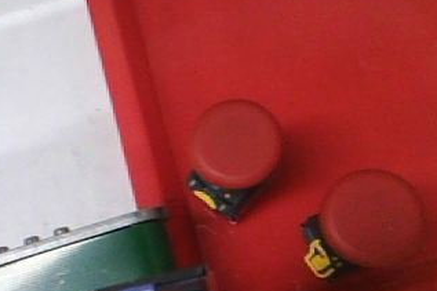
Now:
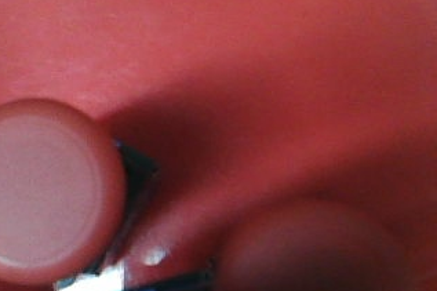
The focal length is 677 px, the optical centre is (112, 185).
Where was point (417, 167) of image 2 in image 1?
[432, 196]
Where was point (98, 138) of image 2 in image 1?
[274, 122]
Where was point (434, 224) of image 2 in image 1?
out of view
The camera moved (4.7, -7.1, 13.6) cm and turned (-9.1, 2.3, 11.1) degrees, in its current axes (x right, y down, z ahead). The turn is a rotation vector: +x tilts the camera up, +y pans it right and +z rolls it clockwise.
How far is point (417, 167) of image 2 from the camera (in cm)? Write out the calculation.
Match in image 1: (432, 196)
Lens distortion: small
Without the rotation = (432, 196) rotated by (9.1, -2.3, -11.1) degrees = (390, 30)
Disparity in y = 30 − 167 = -137 px
Pixels from centre = 30 − 185 = -155 px
Depth = (focal length × move down − pixels from centre × move ahead) / disparity = (677 × (-7.1) − (-155) × 13.6) / (-137) = (-4806.7 − (-2108)) / (-137) = -2698.7 / (-137) = 19.7 cm
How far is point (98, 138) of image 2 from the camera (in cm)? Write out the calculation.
Match in image 1: (274, 122)
Lens distortion: small
Without the rotation = (274, 122) rotated by (9.1, -2.3, -11.1) degrees = (224, -16)
Disparity in y = -16 − 138 = -154 px
Pixels from centre = -16 − 185 = -201 px
Depth = (focal length × move down − pixels from centre × move ahead) / disparity = (677 × (-7.1) − (-201) × 13.6) / (-154) = (-4806.7 − (-2733.6)) / (-154) = -2073.1 / (-154) = 13.5 cm
